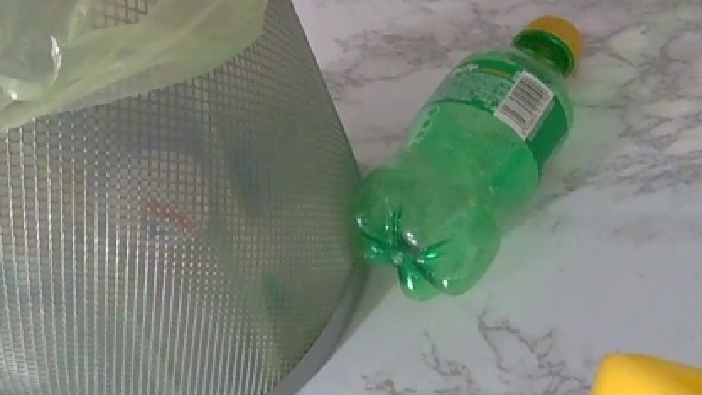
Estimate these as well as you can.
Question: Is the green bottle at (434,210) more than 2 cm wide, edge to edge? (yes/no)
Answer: yes

